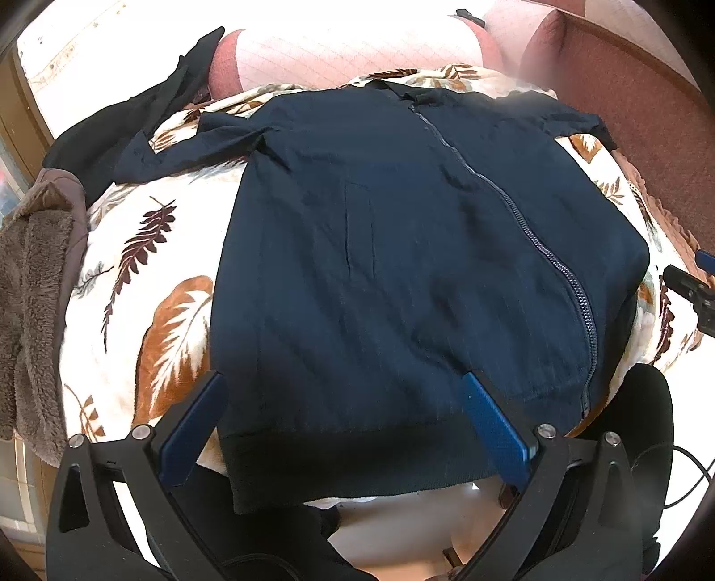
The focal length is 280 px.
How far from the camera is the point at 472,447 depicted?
5.29 inches

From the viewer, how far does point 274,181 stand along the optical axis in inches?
10.63

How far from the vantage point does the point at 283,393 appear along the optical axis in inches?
6.24

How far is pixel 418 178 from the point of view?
0.270 meters

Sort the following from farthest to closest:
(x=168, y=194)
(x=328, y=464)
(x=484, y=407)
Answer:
(x=168, y=194), (x=328, y=464), (x=484, y=407)

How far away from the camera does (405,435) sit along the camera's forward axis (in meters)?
0.144

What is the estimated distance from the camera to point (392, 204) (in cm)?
24.8

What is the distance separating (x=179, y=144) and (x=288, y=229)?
316mm

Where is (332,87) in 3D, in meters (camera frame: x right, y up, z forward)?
(-0.034, 0.498, 0.527)

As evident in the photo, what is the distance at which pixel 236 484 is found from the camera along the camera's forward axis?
0.422 ft

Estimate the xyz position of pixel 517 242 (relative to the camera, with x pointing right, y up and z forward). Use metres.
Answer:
(0.151, 0.046, 0.207)

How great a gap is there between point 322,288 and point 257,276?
0.053 meters

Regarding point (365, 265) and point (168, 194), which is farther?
point (168, 194)

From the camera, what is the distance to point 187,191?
11.79 inches

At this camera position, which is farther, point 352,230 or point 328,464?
point 352,230

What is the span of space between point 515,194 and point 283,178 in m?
0.255

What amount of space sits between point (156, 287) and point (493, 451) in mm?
277

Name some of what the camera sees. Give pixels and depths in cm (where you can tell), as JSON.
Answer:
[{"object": "leaf-patterned blanket", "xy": [148, 277], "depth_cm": 22.4}, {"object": "brown fleece garment", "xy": [31, 291]}, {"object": "navy zip-up jacket", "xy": [402, 268], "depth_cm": 20.7}, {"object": "black garment", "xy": [134, 116]}]
